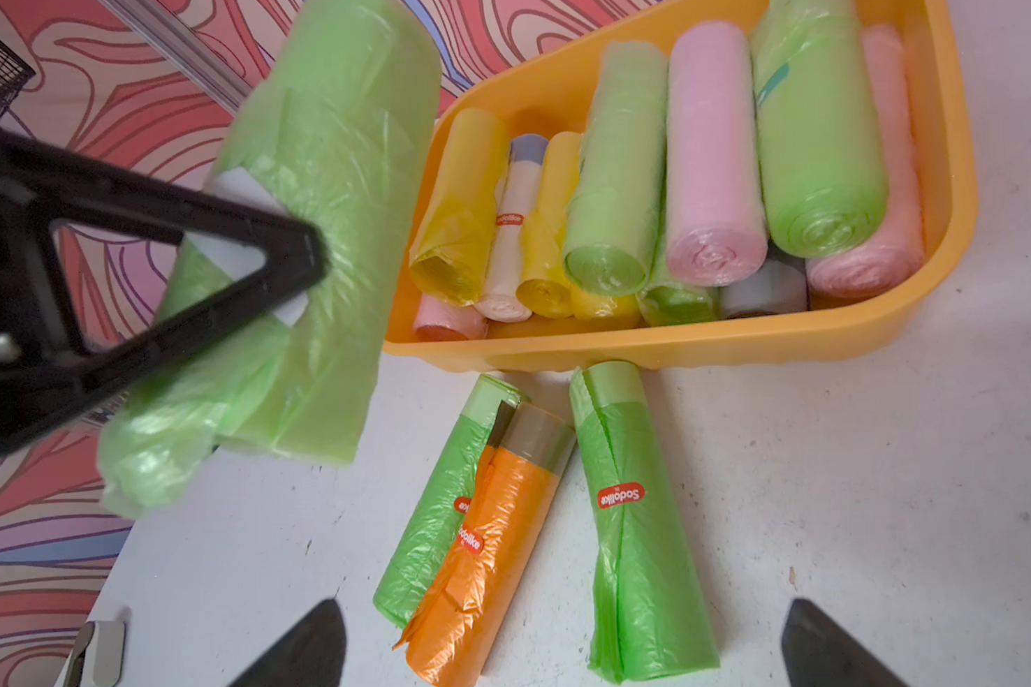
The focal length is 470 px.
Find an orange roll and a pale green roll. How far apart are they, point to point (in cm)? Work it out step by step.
Orange roll: at (452, 631), depth ≈ 25.4 cm
Pale green roll: at (615, 204), depth ≈ 24.3 cm
Difference across the image ≈ 22.9 cm
Depth difference = 25.4 - 24.3 = 1.1 cm
Total distance = √(difference across the image² + depth difference²) = √(22.9² + 1.1²) = 22.9 cm
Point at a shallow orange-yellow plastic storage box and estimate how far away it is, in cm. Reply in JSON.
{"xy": [540, 95], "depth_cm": 40.3}
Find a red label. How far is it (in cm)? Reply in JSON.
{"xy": [619, 494], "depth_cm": 23.6}
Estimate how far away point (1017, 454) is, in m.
0.20
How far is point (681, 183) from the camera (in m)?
0.23
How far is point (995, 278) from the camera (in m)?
0.23
